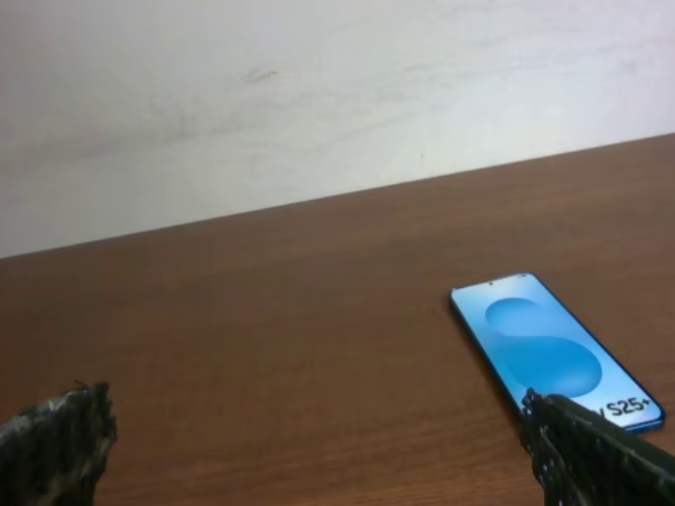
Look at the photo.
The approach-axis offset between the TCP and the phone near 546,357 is 0.173m.
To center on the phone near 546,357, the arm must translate right.
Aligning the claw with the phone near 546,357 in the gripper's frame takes 0.148m right and 0.125m down.
